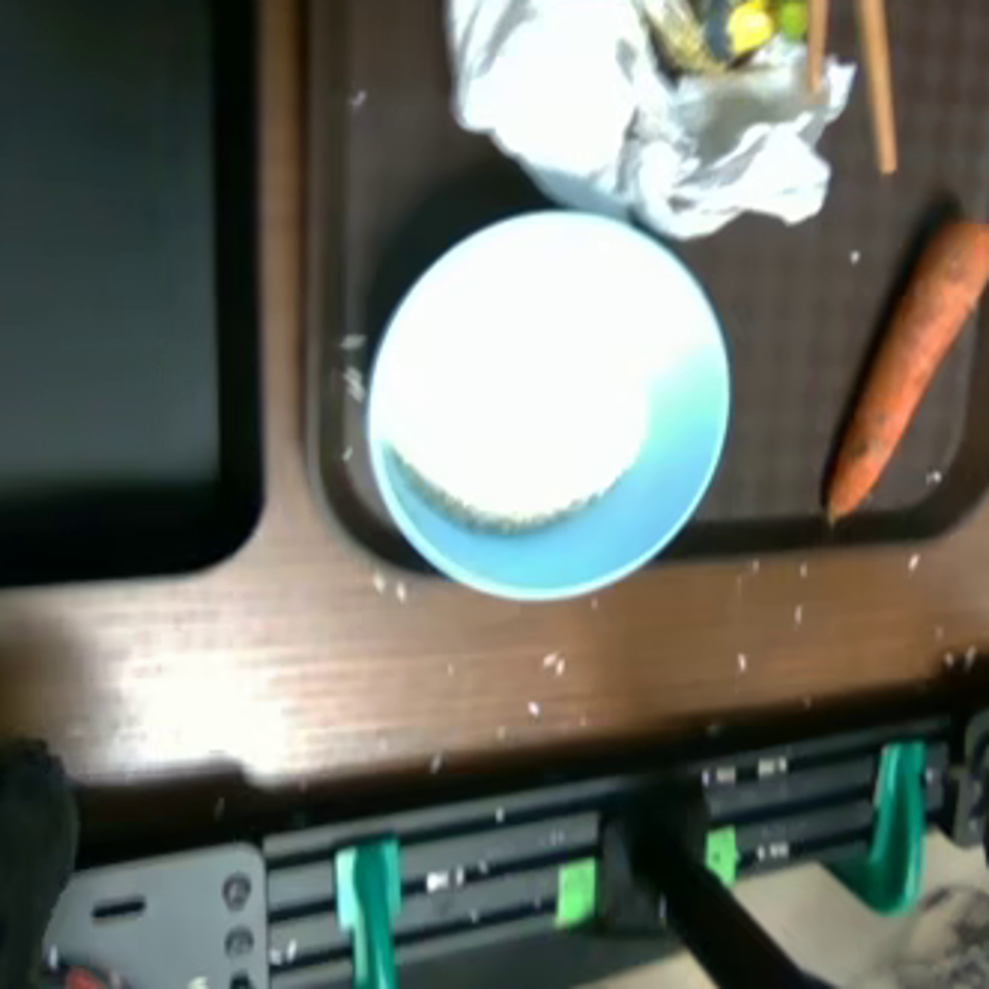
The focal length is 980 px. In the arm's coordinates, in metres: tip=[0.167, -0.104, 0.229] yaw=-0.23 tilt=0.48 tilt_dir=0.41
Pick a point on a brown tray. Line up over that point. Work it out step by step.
Brown tray: pixel (410, 180)
Where the gripper would land: (238, 439)
Offset right in the image ≈ 0.057 m
Offset up in the image ≈ 0.082 m
Image right, in the arm's axes = (cos(yaw), sin(yaw)) = (cos(-0.23), sin(-0.23)) = (0.974, -0.228)
Image up, in the arm's axes = (-sin(yaw), cos(yaw)) = (0.228, 0.974)
Move = offset right × image right + offset up × image up = 0.057 × (0.974, -0.228) + 0.082 × (0.228, 0.974) = (0.074, 0.067) m
Target = tip + move = (0.167, -0.104) + (0.074, 0.067) = (0.241, -0.037) m
Distance to move = √(0.074² + 0.067²) = 0.100 m
Lined up before the move (within 0.02 m)? 0.100 ≥ 0.02, so no
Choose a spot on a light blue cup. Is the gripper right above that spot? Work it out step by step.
Light blue cup: pixel (569, 557)
Where the gripper would land: (238, 439)
Offset right in the image ≈ 0.104 m
Offset up in the image ≈ -0.042 m
Image right, in the arm's axes = (cos(yaw), sin(yaw)) = (cos(-0.23), sin(-0.23)) = (0.974, -0.228)
Image up, in the arm's axes = (-sin(yaw), cos(yaw)) = (0.228, 0.974)
Move = offset right × image right + offset up × image up = 0.104 × (0.974, -0.228) + (-0.042) × (0.228, 0.974) = (0.092, -0.065) m
Target = tip + move = (0.167, -0.104) + (0.092, -0.065) = (0.259, -0.169) m
Distance to move = √(0.092² + (-0.065)²) = 0.113 m
Lined up (within 0.02 m)? 0.113 ≥ 0.02, so no
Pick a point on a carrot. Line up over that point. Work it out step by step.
Carrot: pixel (960, 252)
Where the gripper would land: (238, 439)
Offset right in the image ≈ 0.269 m
Offset up in the image ≈ 0.064 m
Image right, in the arm's axes = (cos(yaw), sin(yaw)) = (cos(-0.23), sin(-0.23)) = (0.974, -0.228)
Image up, in the arm's axes = (-sin(yaw), cos(yaw)) = (0.228, 0.974)
Move = offset right × image right + offset up × image up = 0.269 × (0.974, -0.228) + 0.064 × (0.228, 0.974) = (0.277, 0.001) m
Target = tip + move = (0.167, -0.104) + (0.277, 0.001) = (0.444, -0.103) m
Distance to move = √(0.277² + 0.001²) = 0.277 m
Lined up before the move (within 0.02 m)? 0.277 ≥ 0.02, so no
